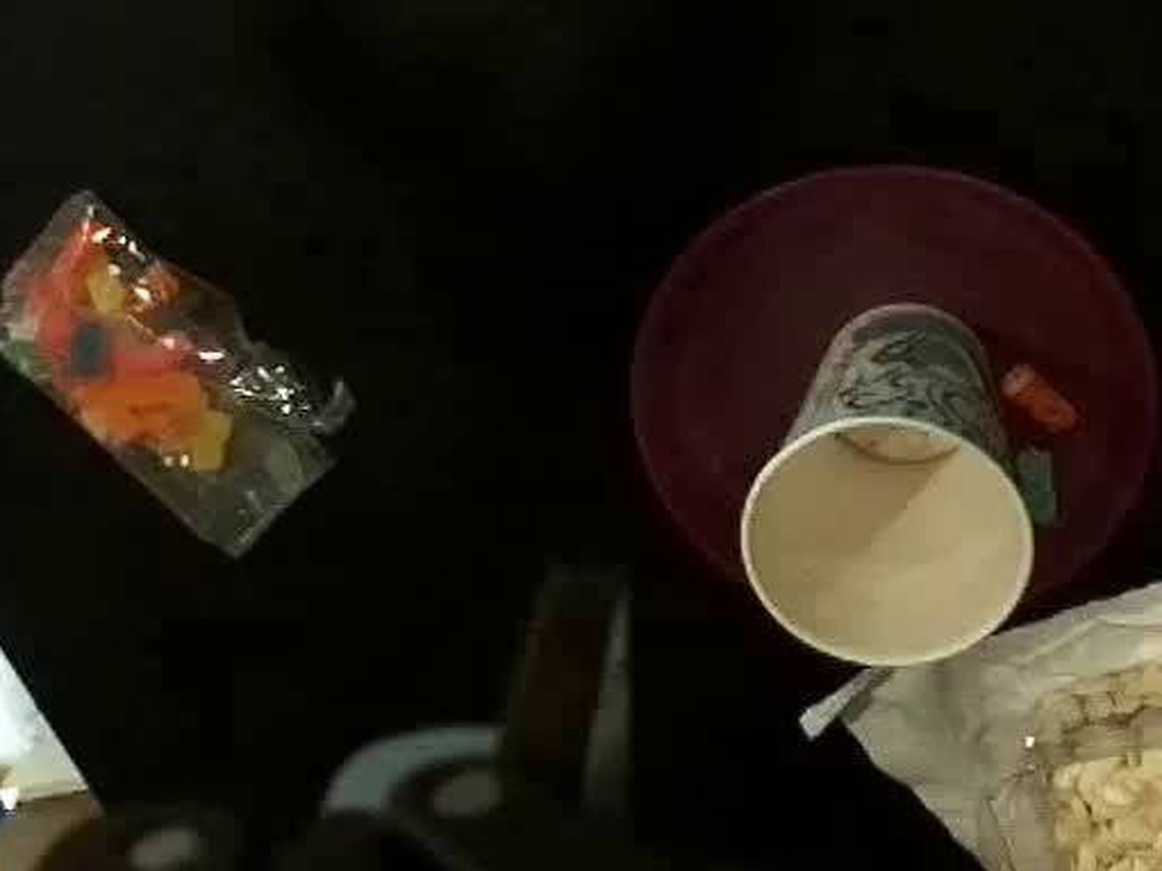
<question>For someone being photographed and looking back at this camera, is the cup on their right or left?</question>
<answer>left</answer>
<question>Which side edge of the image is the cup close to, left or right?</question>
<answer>right</answer>
